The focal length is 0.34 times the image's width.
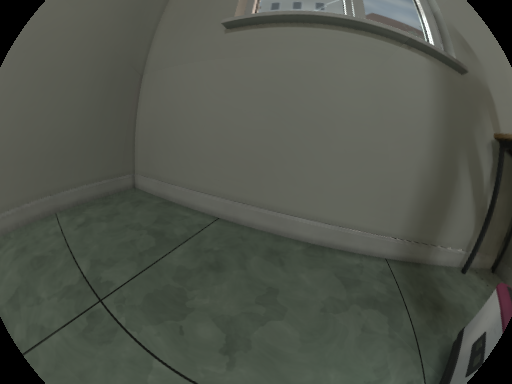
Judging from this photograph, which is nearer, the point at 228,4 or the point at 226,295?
the point at 226,295

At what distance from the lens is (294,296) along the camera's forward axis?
398mm

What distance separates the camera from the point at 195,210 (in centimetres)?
83.8

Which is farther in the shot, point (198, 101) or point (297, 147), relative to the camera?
point (198, 101)

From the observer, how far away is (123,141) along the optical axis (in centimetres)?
85.0

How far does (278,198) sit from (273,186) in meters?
0.053

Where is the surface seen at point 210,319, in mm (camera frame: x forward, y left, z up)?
(302, 102, -286)

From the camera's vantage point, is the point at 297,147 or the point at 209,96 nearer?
the point at 297,147

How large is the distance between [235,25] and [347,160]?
2.617 feet

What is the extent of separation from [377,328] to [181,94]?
1.203 meters

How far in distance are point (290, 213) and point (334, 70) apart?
23.80 inches

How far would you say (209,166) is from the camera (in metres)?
0.769

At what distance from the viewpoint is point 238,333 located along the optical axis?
0.912 ft

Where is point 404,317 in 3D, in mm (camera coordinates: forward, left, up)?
(266, -434, -367)

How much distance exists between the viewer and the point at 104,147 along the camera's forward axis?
726 millimetres

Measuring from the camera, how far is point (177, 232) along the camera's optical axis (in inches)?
24.44

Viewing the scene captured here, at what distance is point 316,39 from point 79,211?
137.5 cm

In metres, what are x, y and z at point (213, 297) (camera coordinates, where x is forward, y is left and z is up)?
(0.367, 0.107, -0.266)

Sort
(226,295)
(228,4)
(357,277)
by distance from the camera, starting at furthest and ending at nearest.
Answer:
(228,4) → (357,277) → (226,295)

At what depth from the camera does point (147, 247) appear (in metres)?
0.491

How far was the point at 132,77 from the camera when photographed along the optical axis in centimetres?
73.3

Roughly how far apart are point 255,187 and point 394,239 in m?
0.652

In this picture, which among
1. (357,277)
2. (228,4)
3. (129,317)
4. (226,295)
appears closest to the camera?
(129,317)
